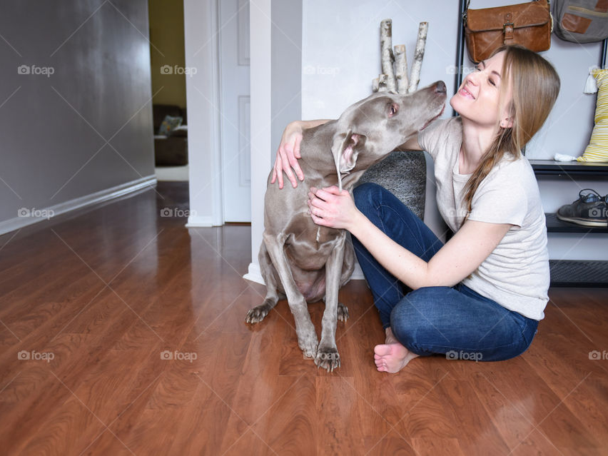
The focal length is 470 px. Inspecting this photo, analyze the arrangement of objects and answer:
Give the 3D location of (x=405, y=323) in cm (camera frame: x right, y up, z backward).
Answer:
(32, -30, -150)

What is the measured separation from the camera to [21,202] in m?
3.80

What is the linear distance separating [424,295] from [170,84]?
926 centimetres

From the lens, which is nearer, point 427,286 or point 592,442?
point 592,442

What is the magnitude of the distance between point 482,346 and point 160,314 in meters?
1.34

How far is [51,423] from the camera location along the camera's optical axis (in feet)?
4.25

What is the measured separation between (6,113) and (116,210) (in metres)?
1.38

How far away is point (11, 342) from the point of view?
178 cm

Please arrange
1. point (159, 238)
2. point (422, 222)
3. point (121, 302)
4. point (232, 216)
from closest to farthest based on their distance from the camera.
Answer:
point (422, 222)
point (121, 302)
point (159, 238)
point (232, 216)

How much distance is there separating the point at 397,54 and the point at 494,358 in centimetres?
152

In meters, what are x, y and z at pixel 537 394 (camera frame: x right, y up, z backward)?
(0.74, -0.53, -1.49)

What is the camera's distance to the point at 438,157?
1.76m

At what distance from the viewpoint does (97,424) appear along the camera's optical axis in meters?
1.30

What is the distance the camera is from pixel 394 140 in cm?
159

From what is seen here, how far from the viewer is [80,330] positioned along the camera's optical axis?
192 centimetres

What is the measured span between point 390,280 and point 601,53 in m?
1.94

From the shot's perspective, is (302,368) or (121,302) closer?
(302,368)

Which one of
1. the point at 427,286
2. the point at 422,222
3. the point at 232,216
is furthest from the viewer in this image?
the point at 232,216

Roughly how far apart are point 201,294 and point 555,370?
1582 mm

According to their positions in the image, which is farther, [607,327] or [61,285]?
[61,285]

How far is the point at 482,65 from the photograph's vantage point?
59.8 inches

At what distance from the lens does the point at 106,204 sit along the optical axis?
16.4 ft

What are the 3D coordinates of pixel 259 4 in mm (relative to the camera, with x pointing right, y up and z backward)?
(-216, 1082, -2295)
